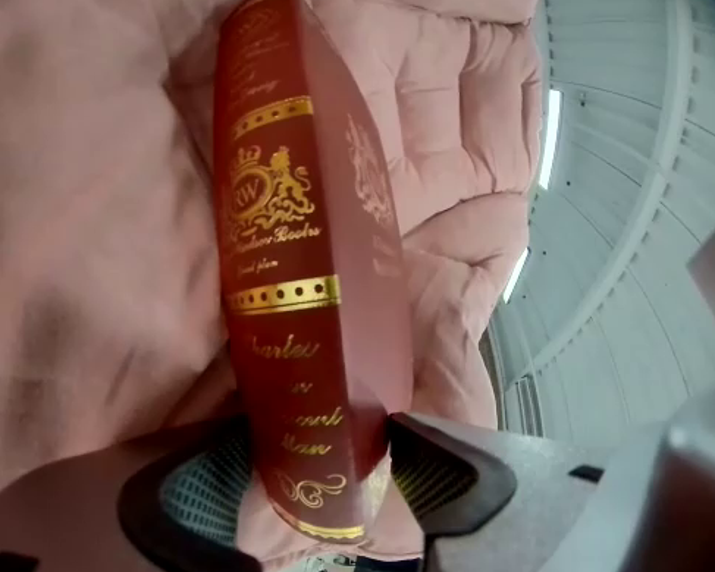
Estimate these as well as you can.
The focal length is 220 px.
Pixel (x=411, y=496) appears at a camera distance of 66 mm.
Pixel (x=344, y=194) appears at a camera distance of 70 mm.
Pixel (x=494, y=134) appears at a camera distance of 352 mm.
